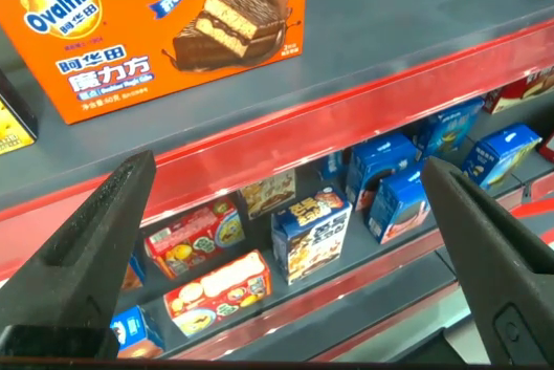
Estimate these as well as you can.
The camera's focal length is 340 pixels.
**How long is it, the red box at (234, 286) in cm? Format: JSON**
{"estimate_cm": 14.0}

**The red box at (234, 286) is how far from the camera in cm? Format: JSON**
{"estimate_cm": 45.4}

